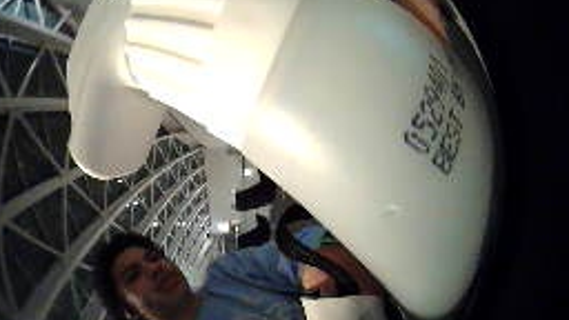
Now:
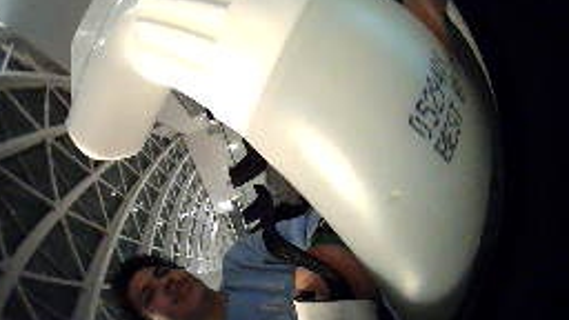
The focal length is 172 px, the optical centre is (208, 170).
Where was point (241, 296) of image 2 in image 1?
[216, 303]
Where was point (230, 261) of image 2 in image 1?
[216, 268]
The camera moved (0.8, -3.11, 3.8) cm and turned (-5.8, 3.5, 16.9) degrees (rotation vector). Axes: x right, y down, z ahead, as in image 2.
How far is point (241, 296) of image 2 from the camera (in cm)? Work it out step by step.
In image 1: (216, 303)
Lens distortion: too large to triangulate
Depth by eye ≈ 36.8 cm
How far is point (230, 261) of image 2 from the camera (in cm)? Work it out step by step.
In image 1: (216, 268)
Lens distortion: too large to triangulate
Depth by eye ≈ 45.3 cm
